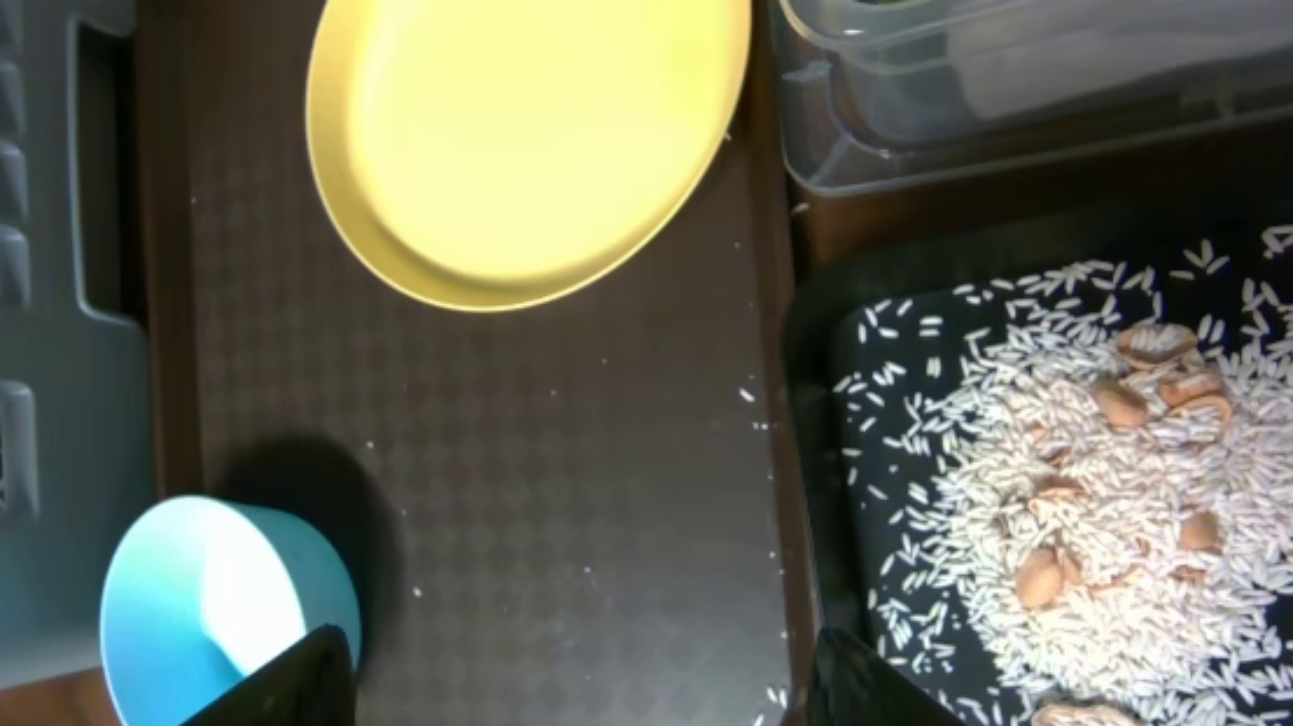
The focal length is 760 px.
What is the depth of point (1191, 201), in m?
0.210
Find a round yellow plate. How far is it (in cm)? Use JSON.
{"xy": [519, 117], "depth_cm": 29.7}
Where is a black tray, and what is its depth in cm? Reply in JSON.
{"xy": [1135, 234], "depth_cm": 21.6}
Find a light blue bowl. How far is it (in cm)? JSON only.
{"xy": [201, 538], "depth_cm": 34.1}
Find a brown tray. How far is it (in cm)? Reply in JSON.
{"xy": [540, 470], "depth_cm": 29.3}
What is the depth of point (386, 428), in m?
0.324
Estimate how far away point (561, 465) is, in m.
0.290
